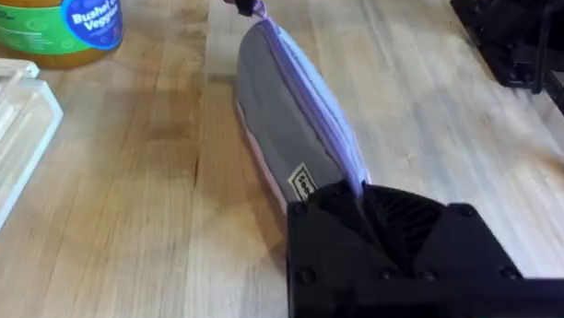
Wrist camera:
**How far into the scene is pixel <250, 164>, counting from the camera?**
Roughly 12.5 inches.

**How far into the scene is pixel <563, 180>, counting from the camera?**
Roughly 14.4 inches.

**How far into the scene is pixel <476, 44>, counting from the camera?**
Roughly 18.9 inches.

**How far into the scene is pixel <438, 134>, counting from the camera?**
Roughly 14.8 inches.

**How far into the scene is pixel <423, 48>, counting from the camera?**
Roughly 18.0 inches.

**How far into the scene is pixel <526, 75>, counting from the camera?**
Roughly 17.3 inches.

